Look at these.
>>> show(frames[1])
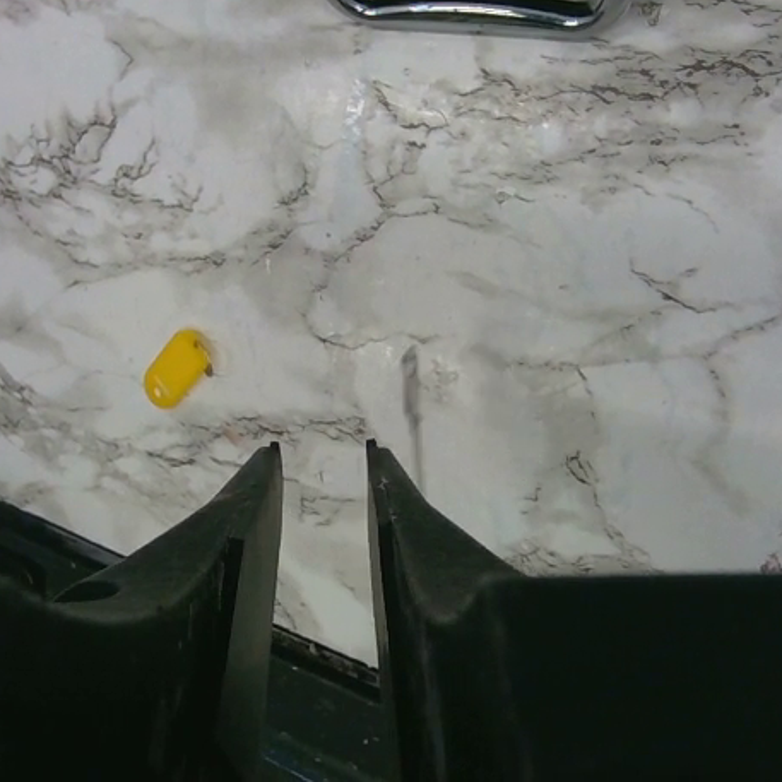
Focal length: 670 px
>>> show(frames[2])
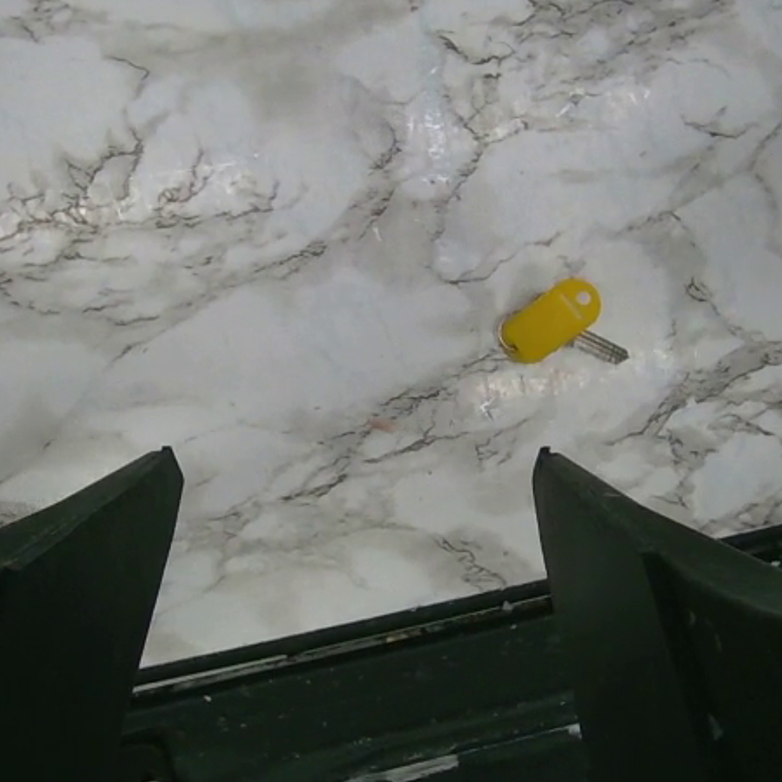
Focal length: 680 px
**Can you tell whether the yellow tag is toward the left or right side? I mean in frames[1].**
Left

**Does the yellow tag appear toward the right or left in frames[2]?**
Right

